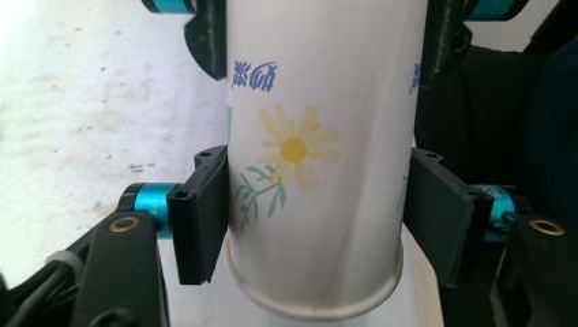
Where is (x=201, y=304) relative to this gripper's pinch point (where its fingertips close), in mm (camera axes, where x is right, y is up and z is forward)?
(-58, -70, 47)

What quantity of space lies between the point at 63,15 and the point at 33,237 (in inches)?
6.65

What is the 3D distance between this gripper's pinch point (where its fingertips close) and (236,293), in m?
0.09

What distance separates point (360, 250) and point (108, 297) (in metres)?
0.05

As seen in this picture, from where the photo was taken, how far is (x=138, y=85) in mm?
205

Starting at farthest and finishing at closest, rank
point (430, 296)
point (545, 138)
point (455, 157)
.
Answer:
point (455, 157) → point (545, 138) → point (430, 296)

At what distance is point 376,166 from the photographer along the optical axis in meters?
0.07

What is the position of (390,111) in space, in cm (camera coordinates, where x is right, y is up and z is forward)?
(2.2, 1.1, 6.3)

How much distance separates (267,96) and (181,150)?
14.1 cm

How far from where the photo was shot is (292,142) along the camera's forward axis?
64mm

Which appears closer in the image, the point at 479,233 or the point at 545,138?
the point at 479,233

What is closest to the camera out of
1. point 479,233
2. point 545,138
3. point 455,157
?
point 479,233

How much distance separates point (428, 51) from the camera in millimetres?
86

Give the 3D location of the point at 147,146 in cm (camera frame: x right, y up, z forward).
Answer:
(-9.1, 1.1, 19.1)

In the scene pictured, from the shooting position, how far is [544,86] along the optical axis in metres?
0.27

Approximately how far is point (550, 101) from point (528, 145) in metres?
0.04

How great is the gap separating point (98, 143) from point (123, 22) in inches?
3.88

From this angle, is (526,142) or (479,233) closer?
(479,233)

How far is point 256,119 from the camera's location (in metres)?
0.07

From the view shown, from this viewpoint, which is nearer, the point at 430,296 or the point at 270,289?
the point at 270,289

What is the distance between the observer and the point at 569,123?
0.24 metres

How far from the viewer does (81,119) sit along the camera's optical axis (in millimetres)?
199

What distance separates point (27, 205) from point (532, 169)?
384 mm

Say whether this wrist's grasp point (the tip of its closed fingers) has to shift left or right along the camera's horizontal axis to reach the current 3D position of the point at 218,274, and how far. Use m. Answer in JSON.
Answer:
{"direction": "left", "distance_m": 0.049}

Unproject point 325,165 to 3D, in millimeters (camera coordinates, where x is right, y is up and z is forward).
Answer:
(8, 0, 64)

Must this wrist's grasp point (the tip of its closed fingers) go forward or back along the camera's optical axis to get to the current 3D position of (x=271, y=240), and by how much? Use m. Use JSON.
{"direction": "back", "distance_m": 0.042}

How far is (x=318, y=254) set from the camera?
70 mm
